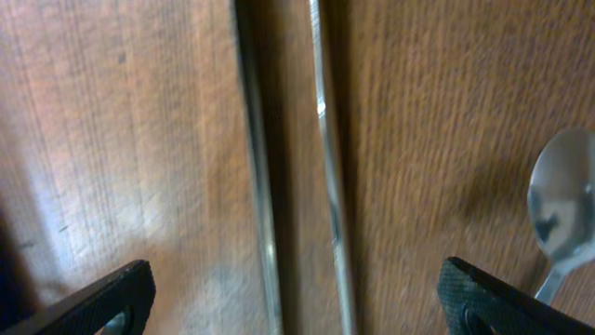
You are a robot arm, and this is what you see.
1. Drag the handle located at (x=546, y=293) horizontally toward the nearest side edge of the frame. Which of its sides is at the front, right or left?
right
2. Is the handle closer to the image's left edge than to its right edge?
no
